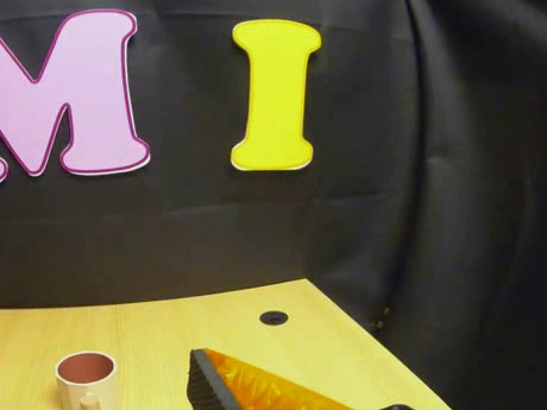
The point at (x=339, y=321) lies at roughly 67.3 cm from the camera.
The depth at the cup at (x=86, y=386) is 33.9 cm.
The distance from the camera to the point at (x=62, y=290) is 62.9 cm.
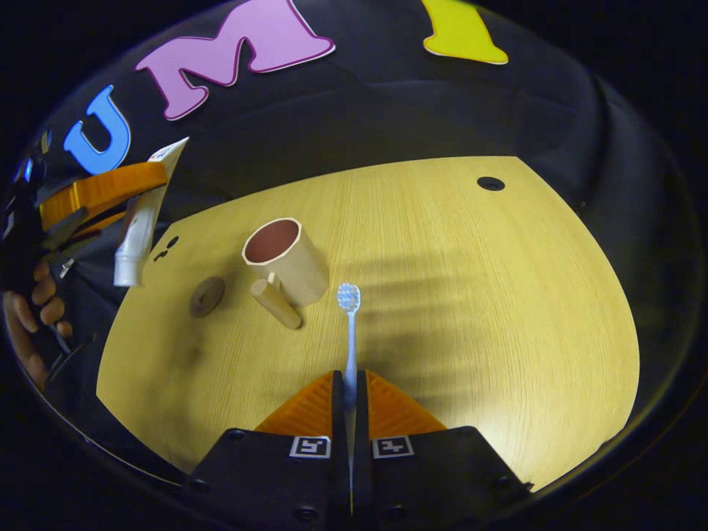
The tabletop at (x=464, y=295) lies at roughly 25.2 cm from the camera.
The depth at the cup at (x=287, y=259) is 23.9 cm.
The distance from the camera to the point at (x=293, y=96) is 31.5 cm.
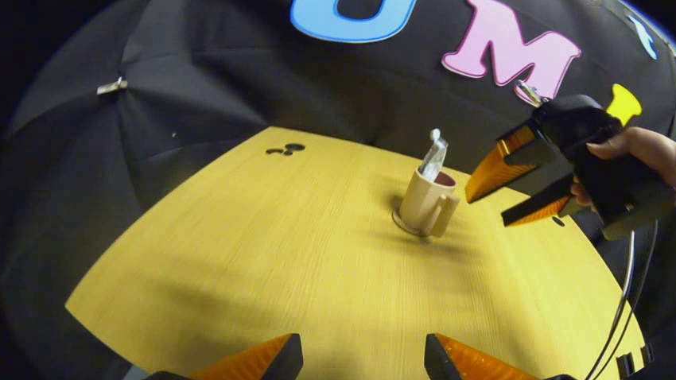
The toothpaste tube at (x=433, y=154) lies at roughly 40.3 cm from the camera.
The depth at the point at (x=291, y=71) is 63.1 cm.
The distance from the camera to the wooden table at (x=273, y=269) is 31.0 cm.
